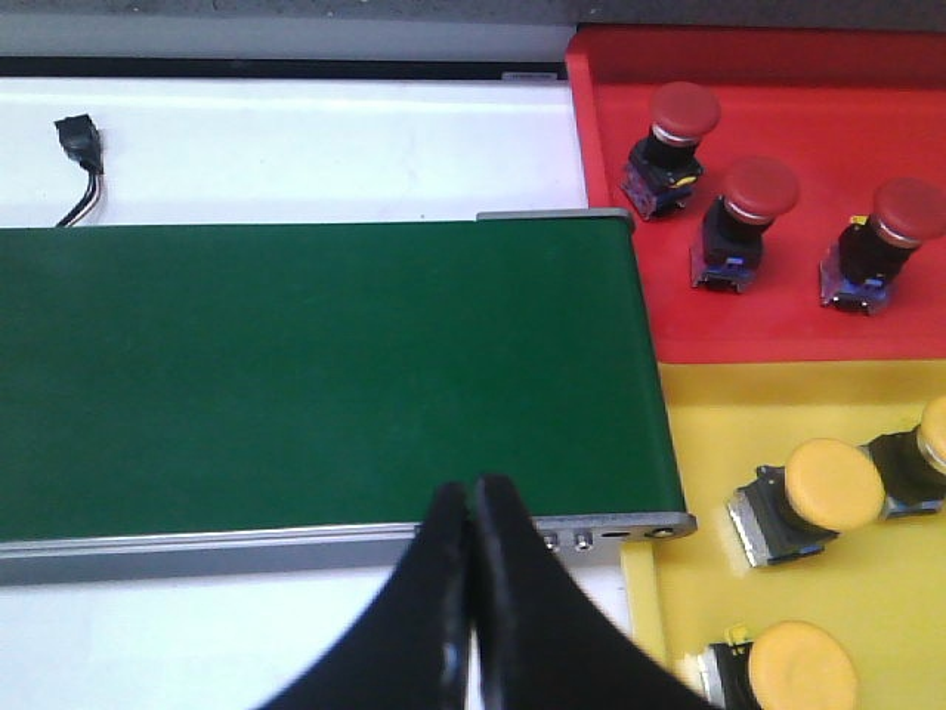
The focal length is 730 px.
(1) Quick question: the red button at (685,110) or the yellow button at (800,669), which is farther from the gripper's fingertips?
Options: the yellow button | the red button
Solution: the red button
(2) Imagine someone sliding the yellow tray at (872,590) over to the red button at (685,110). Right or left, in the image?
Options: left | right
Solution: left
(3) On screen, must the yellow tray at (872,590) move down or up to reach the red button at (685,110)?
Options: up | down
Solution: up
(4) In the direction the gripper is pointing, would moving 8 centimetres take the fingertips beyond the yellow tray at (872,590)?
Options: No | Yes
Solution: No
